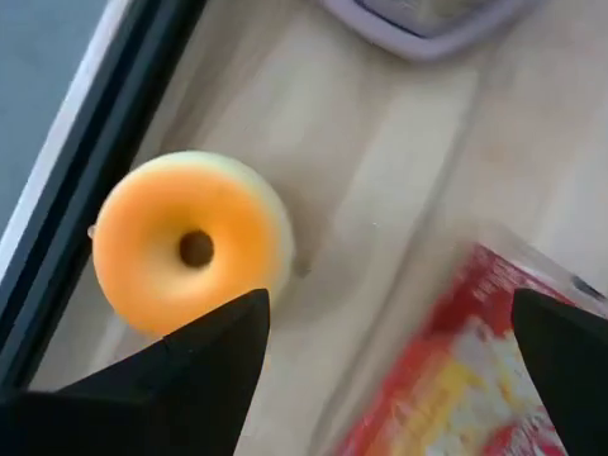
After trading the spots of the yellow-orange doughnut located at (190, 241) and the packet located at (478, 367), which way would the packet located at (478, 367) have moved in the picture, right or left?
Left.

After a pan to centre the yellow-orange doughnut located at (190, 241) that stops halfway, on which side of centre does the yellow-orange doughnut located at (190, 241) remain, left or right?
Left.

